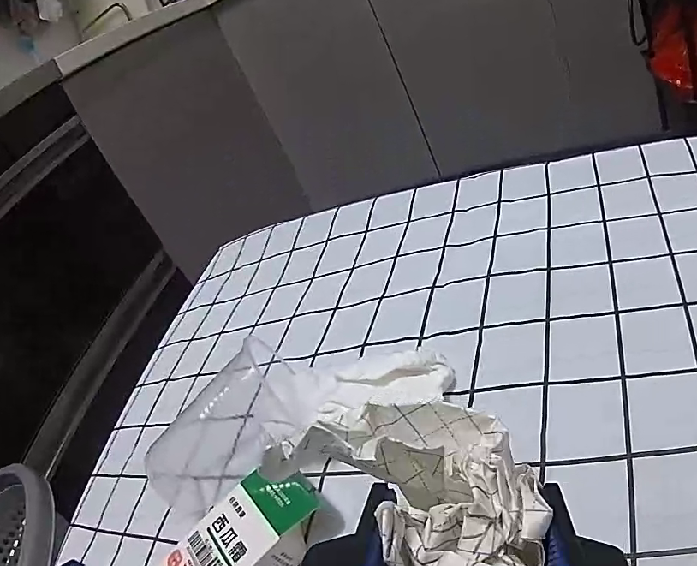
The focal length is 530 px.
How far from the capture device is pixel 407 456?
0.360ft

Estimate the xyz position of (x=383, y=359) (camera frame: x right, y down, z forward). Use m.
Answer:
(0.019, 0.042, 0.287)

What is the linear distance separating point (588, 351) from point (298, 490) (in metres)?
0.163

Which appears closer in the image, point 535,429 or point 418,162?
point 535,429

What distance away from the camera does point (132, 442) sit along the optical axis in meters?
0.388

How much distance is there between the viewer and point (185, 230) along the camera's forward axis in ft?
3.233

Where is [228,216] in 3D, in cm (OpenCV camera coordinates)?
(-25.9, -14.7, 110.5)

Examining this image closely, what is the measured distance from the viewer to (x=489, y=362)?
10.83 inches

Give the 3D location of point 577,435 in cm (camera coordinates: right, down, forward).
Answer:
(10.3, 6.8, 21.4)

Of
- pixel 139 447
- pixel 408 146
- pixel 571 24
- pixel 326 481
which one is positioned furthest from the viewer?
pixel 408 146

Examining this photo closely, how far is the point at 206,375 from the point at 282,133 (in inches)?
39.56

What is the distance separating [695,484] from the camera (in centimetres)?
16.6

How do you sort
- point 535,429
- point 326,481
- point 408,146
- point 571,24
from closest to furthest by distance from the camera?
1. point 535,429
2. point 326,481
3. point 571,24
4. point 408,146

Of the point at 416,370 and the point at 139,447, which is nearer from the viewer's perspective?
the point at 416,370

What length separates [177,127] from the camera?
99.9cm

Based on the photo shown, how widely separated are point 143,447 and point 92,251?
515mm

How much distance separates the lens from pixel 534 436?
0.225 m

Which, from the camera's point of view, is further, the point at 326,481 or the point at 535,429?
the point at 326,481

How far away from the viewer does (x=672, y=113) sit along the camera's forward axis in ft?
3.095

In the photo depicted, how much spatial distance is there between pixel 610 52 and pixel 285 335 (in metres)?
0.937

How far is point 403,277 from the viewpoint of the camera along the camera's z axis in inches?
14.95

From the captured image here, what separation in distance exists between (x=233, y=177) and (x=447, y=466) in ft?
3.608

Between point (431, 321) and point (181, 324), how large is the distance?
11.15 inches
